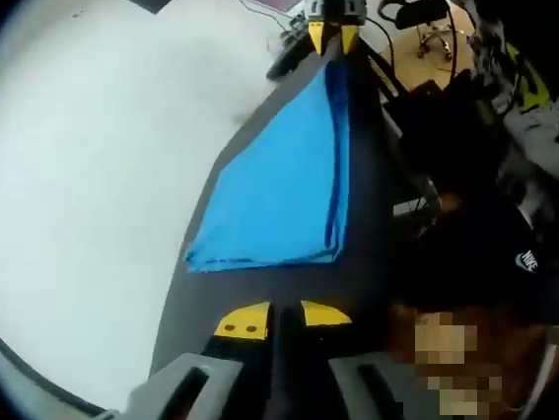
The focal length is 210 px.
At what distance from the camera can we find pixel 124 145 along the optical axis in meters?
0.604

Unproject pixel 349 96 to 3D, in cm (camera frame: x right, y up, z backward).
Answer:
(6.8, 11.2, -17.5)

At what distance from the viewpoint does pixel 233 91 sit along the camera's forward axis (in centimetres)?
97.7

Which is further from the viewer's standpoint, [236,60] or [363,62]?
[236,60]

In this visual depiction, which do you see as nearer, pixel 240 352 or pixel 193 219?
pixel 240 352

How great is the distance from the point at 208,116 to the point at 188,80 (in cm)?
25.3

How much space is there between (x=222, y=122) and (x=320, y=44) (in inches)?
31.37

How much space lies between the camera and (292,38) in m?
1.166

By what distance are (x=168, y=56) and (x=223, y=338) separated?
124.3 cm

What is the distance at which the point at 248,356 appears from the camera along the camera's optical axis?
0.062m

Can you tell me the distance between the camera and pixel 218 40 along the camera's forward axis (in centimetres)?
99.0

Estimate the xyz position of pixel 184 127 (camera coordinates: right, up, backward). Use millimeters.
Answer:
(-405, 351, -777)

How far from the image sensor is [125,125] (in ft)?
2.009

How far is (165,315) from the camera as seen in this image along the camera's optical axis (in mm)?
531

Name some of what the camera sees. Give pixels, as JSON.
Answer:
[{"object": "cloth", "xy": [277, 186]}, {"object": "table", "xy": [366, 240]}]

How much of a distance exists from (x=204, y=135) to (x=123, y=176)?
0.393 m

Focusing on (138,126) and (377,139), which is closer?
(377,139)

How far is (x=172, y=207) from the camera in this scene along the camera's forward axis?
2.259ft
